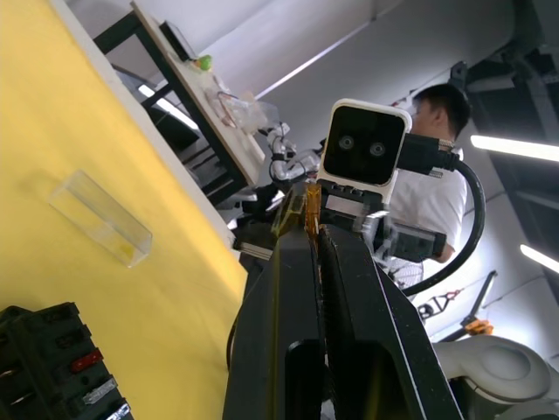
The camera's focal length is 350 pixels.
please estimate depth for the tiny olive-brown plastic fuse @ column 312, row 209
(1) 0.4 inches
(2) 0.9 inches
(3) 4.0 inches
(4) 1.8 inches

(3)

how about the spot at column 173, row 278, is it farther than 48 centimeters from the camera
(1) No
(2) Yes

(1)

